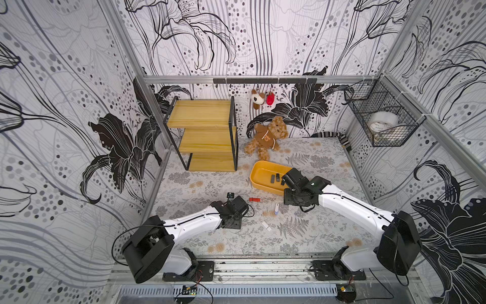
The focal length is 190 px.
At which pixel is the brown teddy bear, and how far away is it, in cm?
(267, 137), 112.2 cm
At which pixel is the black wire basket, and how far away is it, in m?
(388, 115), 0.726 m
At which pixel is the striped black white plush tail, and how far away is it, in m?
(341, 136), 1.234 m
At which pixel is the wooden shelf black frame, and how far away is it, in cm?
(204, 134), 102.3 cm
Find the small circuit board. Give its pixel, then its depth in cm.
(193, 290), 74.0 cm
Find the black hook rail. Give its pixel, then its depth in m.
(215, 80), 0.921 m
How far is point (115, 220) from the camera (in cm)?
78.7
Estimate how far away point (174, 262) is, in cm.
55.7
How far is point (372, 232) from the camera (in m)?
0.46
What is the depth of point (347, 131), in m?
1.22
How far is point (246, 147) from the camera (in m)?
1.10
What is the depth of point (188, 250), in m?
0.69
